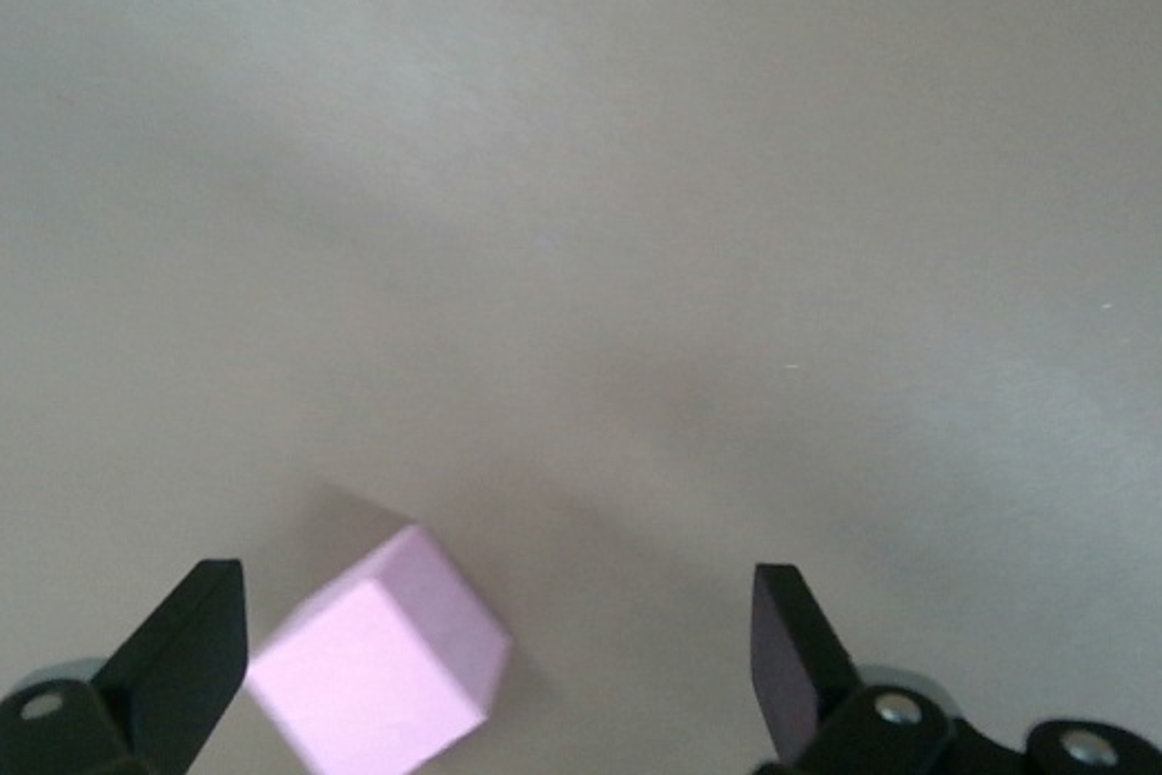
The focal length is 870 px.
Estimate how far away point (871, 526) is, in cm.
33.5
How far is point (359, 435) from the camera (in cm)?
34.9
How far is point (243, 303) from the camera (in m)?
0.349
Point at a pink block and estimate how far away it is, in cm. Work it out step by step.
Position in the image: (383, 666)
Opposite edges: (290, 741), (477, 597)
Size in the image = √((477 − 290)² + (741 − 597)²) = 236 px
True size ≈ 8.4 cm
Depth = focal length × true size ÷ size in the image = 870 × 8.4 ÷ 236 = 31.0 cm
